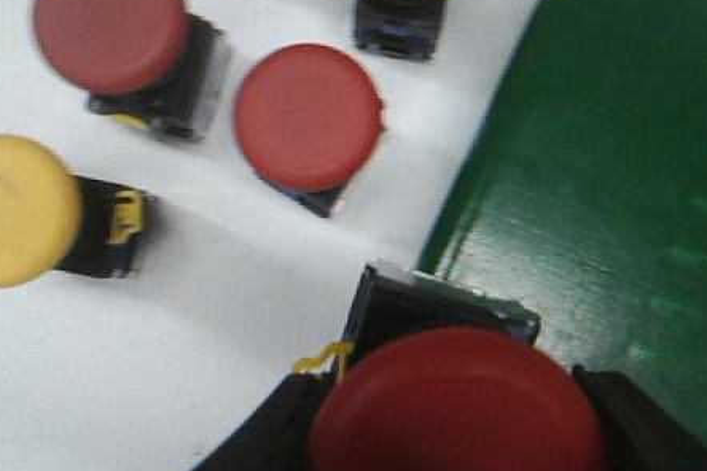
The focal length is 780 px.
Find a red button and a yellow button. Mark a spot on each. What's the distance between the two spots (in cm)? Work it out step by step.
Red button: at (109, 10), depth ~ 19.9 cm
Yellow button: at (10, 201), depth ~ 19.5 cm
Offset in the image plane ~ 5.3 cm
Depth offset = 19.9 - 19.5 = 0.4 cm
Total distance = sqrt(offset in the image plane**2 + depth offset**2) = sqrt(5.3**2 + 0.4**2) = 5.3 cm
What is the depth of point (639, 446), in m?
0.096
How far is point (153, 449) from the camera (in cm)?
26.7
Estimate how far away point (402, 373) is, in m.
0.099
